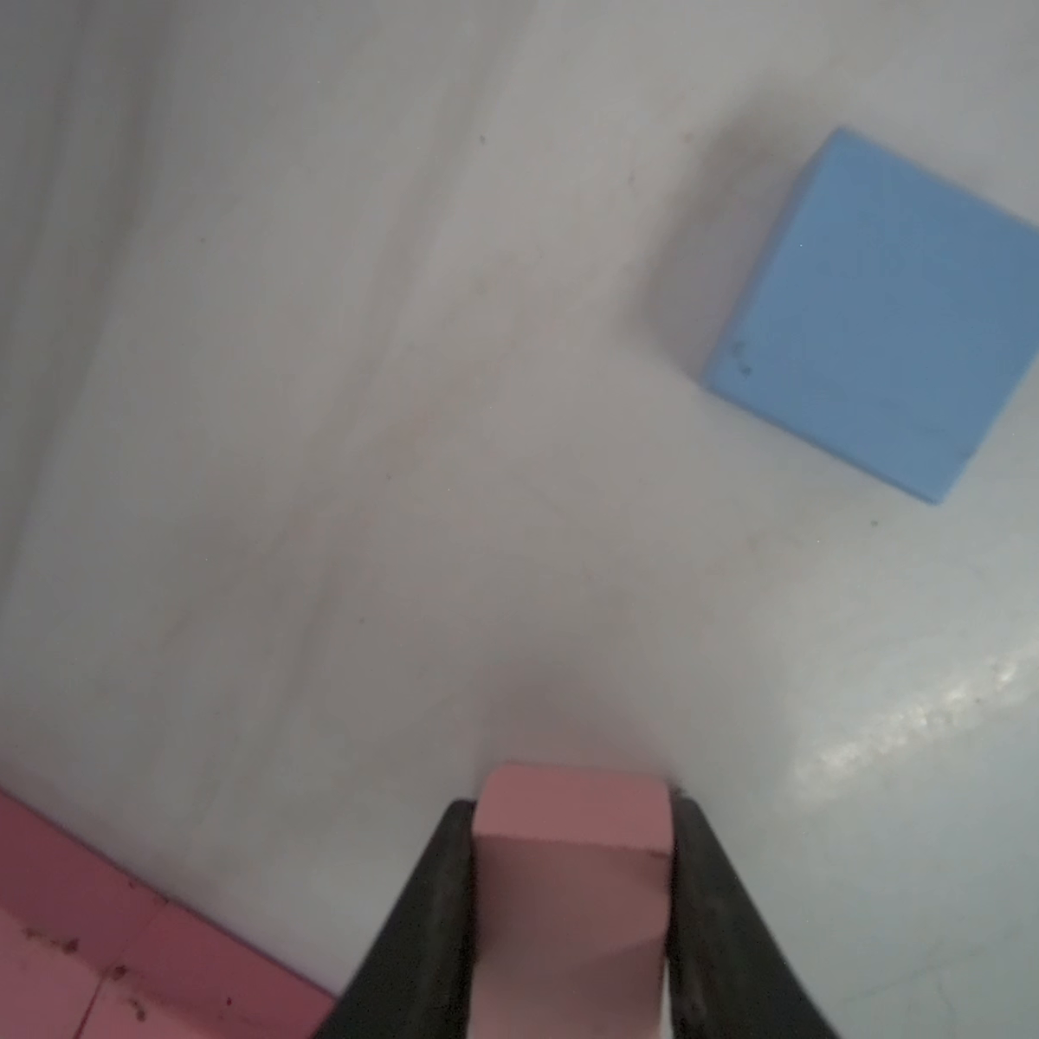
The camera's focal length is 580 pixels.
the blue square block located at (892,314) breadth: 0.031 m
the pink block located at (572,880) distance from lens: 0.084 m
range to the blue square block located at (892,314): 0.064 m
